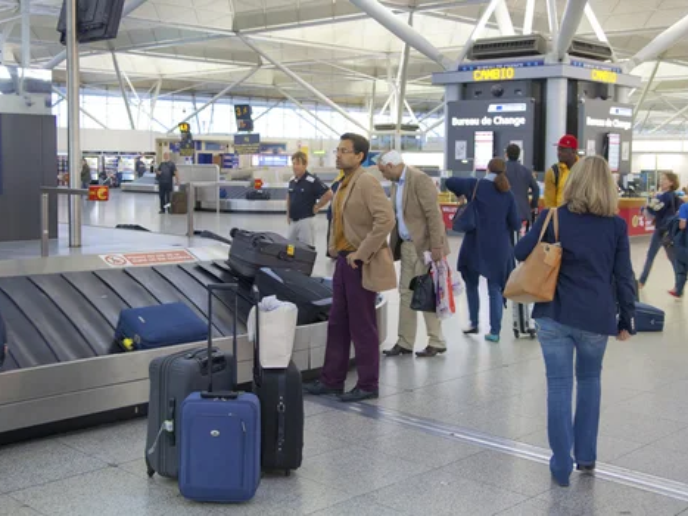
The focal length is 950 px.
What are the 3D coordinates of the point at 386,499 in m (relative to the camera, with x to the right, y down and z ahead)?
(0.20, 1.16, 4.57)

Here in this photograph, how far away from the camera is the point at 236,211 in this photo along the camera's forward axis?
29.9 metres

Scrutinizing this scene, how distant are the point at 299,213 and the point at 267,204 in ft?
57.5

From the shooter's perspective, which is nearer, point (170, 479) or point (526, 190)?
point (170, 479)

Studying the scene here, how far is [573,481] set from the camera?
4.89m

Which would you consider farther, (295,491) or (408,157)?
(408,157)

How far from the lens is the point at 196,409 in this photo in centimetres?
439

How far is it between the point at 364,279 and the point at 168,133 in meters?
54.8

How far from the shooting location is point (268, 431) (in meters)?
4.85

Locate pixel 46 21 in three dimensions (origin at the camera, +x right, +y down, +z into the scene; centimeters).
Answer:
(-1221, -970, 3887)

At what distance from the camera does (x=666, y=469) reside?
511cm

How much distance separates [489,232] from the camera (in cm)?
889

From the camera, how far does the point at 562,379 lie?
4.79m

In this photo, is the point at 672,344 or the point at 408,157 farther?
the point at 408,157

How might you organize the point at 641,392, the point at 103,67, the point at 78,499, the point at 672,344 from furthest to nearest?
the point at 103,67 > the point at 672,344 > the point at 641,392 > the point at 78,499

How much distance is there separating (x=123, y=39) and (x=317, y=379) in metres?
38.5

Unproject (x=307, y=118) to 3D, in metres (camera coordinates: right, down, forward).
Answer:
(-3.05, -11.52, 78.72)

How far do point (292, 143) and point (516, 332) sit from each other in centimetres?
5078

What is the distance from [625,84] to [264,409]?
19.1m

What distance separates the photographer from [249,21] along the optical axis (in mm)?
35207

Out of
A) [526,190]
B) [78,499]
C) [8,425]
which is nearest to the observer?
[78,499]

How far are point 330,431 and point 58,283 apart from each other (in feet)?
7.87

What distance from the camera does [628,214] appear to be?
2253 centimetres
